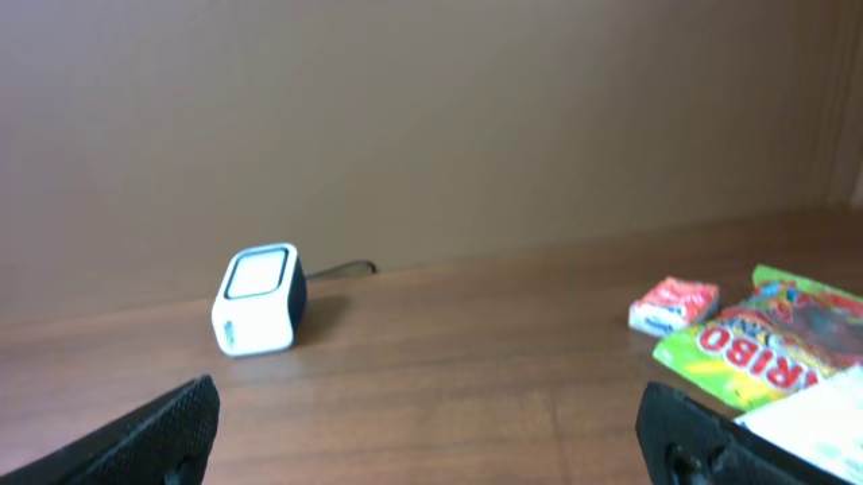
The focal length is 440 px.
If this photo were mirrored horizontally, would the scanner appear to the right or left of the small red-and-white packet at [676, 303]?
1) left
2) right
Answer:
2
If someone looked at this image through the back of the sheet, on which side of the scanner would they see the small red-and-white packet at [676, 303], right or left?
1) right
2) left
Answer:
2
